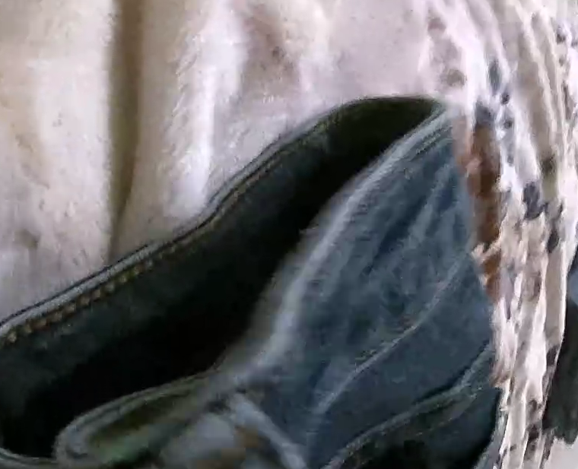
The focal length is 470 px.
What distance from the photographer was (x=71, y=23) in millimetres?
89

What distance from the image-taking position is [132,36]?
10.2 cm

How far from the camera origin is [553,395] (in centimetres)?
53.9

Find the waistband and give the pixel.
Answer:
(197,367)

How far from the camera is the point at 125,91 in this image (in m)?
0.103

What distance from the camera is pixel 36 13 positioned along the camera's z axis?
0.082 m

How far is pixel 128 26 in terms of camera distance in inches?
3.99

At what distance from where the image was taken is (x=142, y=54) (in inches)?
4.08
